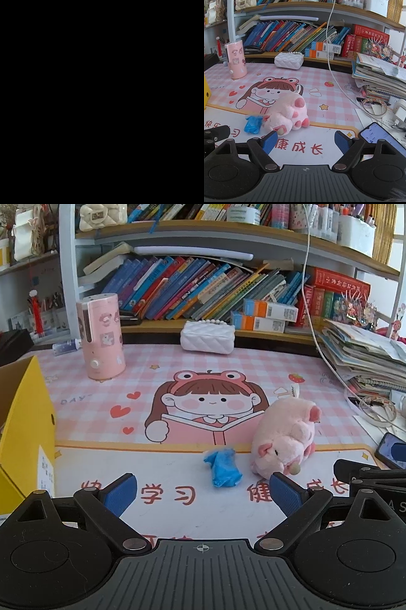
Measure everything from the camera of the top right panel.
[request] How wide is the pink plush pig @ (287,115) where the fingers would close on it? Use cm.
[reply] 9.9 centimeters.
[request] Depth of the pink plush pig @ (287,115) from the viewer? Use cm.
[reply] 22.5 centimeters.
